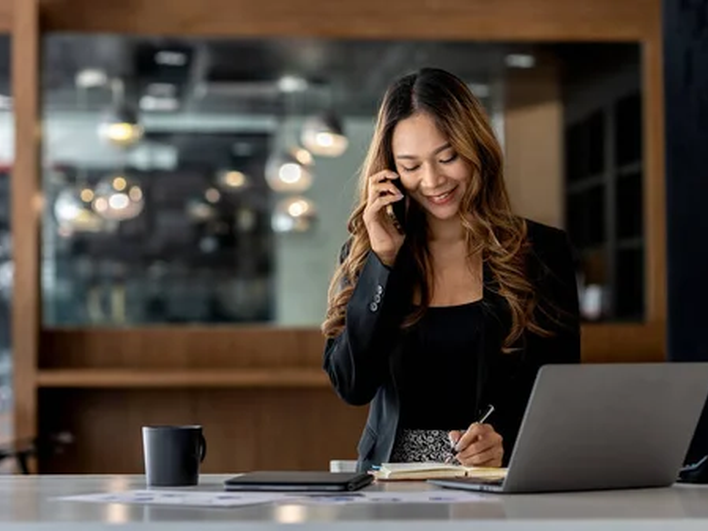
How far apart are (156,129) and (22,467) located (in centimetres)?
322

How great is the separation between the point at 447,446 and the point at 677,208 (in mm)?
1829

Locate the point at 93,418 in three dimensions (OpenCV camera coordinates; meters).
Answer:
(-1.03, 0.60, 6.19)

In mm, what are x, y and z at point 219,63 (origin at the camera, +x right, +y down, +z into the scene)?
(-633, -953, 7397)

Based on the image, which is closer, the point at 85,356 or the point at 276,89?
the point at 85,356

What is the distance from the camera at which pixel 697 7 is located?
4.52m

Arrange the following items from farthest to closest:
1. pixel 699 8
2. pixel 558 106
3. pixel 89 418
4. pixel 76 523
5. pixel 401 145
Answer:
pixel 558 106 > pixel 89 418 > pixel 699 8 > pixel 401 145 > pixel 76 523

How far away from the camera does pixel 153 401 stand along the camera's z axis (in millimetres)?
6185

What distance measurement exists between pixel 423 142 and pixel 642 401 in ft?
3.45

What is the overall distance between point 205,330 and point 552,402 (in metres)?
4.32

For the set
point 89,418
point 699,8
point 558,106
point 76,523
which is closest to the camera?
point 76,523

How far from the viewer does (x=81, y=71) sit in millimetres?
7087

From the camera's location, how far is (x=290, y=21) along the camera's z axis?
249 inches

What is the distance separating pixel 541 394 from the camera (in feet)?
6.77

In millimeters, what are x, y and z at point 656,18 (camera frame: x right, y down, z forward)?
(1231, -1006, 6382)

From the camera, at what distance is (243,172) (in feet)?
27.2

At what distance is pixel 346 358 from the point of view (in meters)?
3.02

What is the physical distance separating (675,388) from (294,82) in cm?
557

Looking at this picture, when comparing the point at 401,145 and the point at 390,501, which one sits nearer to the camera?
the point at 390,501

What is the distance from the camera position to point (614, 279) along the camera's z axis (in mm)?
7507

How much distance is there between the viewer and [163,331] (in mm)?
6302

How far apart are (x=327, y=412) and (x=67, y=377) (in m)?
1.03

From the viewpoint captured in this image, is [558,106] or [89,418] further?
[558,106]
